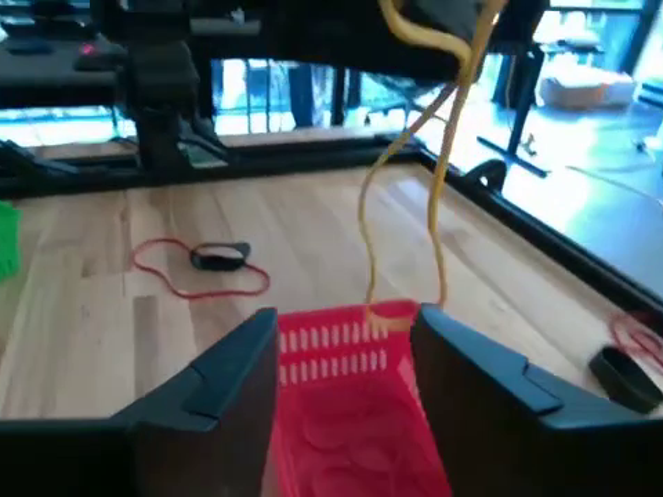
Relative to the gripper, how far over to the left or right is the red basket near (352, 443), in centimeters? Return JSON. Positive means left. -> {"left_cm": -1.5}
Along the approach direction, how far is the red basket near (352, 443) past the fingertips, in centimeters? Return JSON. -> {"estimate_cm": 11.5}
